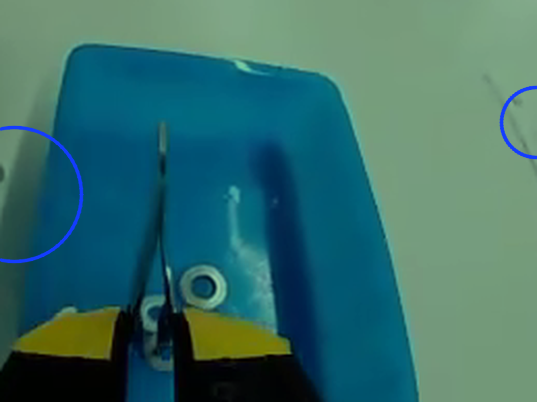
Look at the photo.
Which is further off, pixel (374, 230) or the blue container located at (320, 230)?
blue container located at (320, 230)
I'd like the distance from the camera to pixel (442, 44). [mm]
384
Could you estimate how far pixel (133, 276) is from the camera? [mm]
172
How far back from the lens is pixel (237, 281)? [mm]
187
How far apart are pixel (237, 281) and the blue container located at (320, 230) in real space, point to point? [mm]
42
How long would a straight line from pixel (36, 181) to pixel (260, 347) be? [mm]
138
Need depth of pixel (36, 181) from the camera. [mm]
177
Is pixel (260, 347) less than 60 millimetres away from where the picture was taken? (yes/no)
No.
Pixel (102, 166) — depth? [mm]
192
